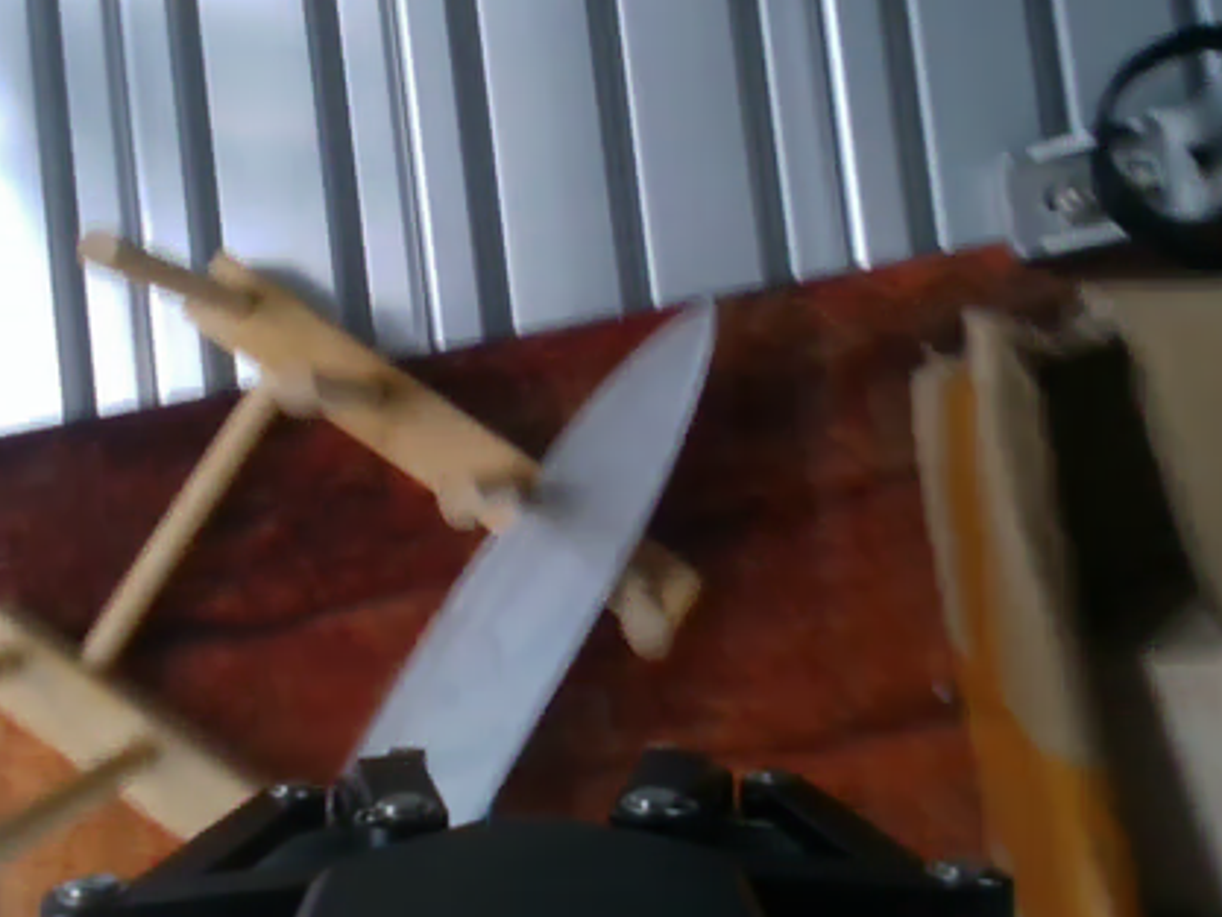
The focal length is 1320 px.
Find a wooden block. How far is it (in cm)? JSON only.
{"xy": [71, 710], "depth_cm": 35.4}
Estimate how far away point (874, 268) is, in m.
0.368
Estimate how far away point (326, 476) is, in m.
0.370
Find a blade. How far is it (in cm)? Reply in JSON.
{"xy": [508, 628], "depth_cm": 33.7}
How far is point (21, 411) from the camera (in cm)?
37.6
